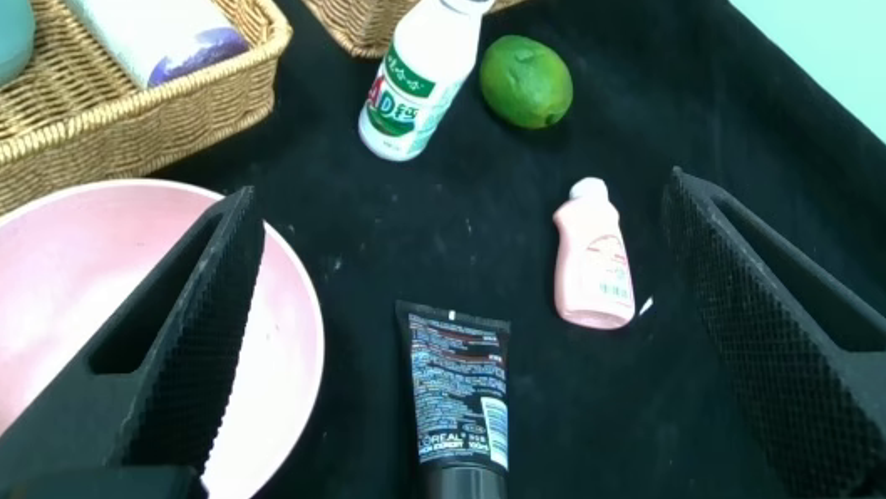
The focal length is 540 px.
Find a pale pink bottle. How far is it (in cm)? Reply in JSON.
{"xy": [593, 285], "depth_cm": 35.6}
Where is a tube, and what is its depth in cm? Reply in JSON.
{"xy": [453, 342], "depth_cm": 31.7}
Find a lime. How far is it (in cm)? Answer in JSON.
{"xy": [526, 86], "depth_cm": 40.3}
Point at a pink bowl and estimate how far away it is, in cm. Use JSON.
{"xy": [14, 302], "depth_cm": 23.0}
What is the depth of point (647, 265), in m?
0.417
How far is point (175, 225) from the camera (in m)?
0.257
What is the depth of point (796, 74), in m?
0.660
